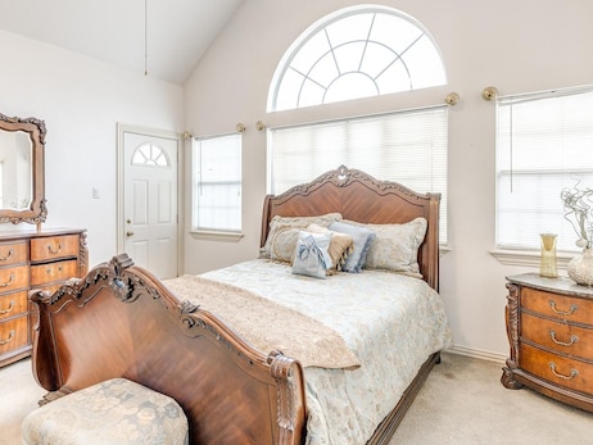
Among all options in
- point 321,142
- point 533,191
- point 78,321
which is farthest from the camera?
point 321,142

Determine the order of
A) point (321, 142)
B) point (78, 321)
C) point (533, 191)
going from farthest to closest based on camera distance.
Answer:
point (321, 142), point (533, 191), point (78, 321)

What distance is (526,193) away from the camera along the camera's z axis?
2.97 meters

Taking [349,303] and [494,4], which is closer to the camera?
[349,303]

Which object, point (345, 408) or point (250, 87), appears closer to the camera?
point (345, 408)

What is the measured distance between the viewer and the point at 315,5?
13.0 feet

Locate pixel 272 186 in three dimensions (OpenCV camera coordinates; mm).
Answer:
(-268, -406, 4308)

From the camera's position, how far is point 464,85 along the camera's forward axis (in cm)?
314

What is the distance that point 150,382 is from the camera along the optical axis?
1.73 meters

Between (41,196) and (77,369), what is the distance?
7.50ft

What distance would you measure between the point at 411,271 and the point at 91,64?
3893 millimetres

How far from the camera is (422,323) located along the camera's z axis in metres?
2.60

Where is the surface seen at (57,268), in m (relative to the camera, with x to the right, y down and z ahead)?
(-2.12, 0.41, 3.38)

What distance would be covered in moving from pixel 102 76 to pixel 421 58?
3.35 m

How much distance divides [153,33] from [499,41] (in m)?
3.48

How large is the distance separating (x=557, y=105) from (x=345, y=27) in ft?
6.97

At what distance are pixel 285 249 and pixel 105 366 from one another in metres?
1.74

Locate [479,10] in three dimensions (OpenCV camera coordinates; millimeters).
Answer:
(1481, -1713, 3078)

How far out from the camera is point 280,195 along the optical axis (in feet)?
13.3

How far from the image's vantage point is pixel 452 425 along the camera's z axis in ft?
7.15

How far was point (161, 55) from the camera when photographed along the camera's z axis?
4.50m

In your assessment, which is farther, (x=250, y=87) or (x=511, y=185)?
(x=250, y=87)

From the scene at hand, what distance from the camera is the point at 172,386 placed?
1651mm
